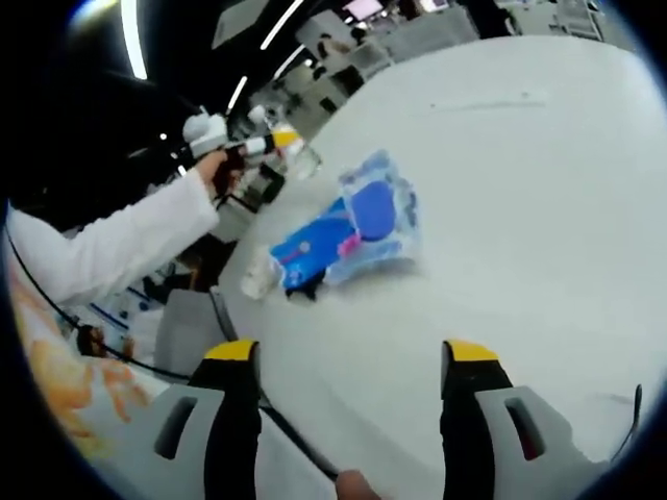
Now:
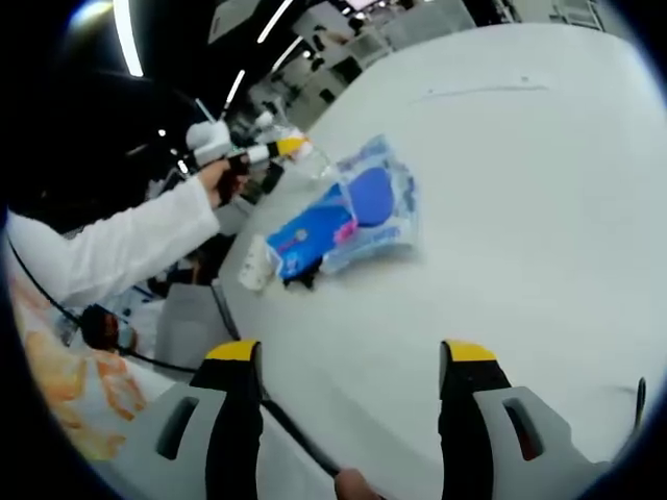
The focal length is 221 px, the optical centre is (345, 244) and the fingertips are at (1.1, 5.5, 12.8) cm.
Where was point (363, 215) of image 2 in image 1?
[366, 229]
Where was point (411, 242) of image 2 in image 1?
[412, 256]
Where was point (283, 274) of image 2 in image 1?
[286, 285]
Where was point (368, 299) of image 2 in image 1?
[370, 310]
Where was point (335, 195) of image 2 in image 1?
[338, 208]
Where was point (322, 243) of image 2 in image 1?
[325, 255]
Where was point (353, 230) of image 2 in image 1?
[356, 244]
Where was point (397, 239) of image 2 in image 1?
[399, 253]
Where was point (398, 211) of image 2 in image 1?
[400, 226]
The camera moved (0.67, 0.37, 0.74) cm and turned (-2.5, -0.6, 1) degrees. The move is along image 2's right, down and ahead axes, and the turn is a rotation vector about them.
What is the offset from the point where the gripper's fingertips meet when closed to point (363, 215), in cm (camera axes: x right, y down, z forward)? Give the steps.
In image 1: (366, 229)
Lens distortion: small
Without the rotation = (366, 229) rotated by (2.5, 0.6, -1) degrees = (368, 219)
Shift in x = 368 − 363 = 5 px, too small to triangulate
Estimated depth ≈ 26.5 cm
Right of the camera = (x − centre x) × depth ÷ focal length = (363 − 345) × 26.5 ÷ 221 = 2.2 cm
Down from the camera = (y − centre y) × depth ÷ focal length = (215 − 244) × 26.5 ÷ 221 = -3.5 cm
Offset = (right, down, depth) − fingertips = (2.2, -3.5, 26.5) − (1.1, 5.5, 12.8) = (1.1, -9.0, 13.7) cm
If I closed now, would that point be between the fingertips? no
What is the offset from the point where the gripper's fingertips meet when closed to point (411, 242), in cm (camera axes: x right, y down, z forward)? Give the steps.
In image 1: (412, 256)
Lens distortion: small
Without the rotation = (412, 256) rotated by (2.5, 0.6, -1) degrees = (415, 245)
Shift in x = 415 − 411 = 4 px, too small to triangulate
Estimated depth ≈ 20.5 cm
Right of the camera ≈ 6.3 cm
Down from the camera ≈ -0.2 cm
Offset = (right, down, depth) − fingertips = (6.3, -0.2, 20.5) − (1.1, 5.5, 12.8) = (5.2, -5.7, 7.7) cm
If I closed now, would that point be between the fingertips? no
